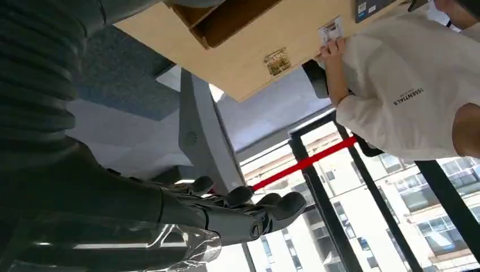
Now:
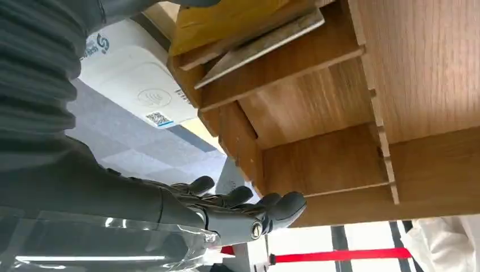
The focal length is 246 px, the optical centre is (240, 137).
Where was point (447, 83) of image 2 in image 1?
out of view
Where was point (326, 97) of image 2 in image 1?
out of view
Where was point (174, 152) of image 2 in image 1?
[127, 131]
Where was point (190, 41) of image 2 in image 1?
out of view
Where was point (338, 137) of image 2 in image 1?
out of view
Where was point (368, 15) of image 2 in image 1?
out of view
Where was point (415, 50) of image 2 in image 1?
out of view
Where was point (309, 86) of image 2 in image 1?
out of view
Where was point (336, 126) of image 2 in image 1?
out of view
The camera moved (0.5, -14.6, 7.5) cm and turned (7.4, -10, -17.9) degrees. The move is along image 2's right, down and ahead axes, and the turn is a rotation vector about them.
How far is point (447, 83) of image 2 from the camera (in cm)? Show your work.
Match in image 1: out of view, so can't triangulate
Estimated depth ≈ 16.4 cm
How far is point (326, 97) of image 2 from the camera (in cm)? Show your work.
Match in image 1: out of view, so can't triangulate
Estimated depth ≈ 18.7 cm
